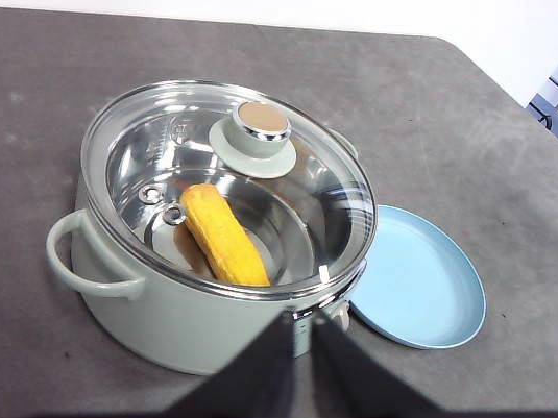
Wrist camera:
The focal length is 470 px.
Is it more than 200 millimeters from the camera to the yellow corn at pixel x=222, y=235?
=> yes
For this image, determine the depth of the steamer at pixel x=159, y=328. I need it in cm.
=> 34.4 centimeters
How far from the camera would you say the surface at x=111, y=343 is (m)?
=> 0.406 meters
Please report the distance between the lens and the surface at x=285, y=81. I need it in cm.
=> 78.3 centimeters
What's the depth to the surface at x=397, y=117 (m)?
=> 0.817 meters
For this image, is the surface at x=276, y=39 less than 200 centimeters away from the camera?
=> yes
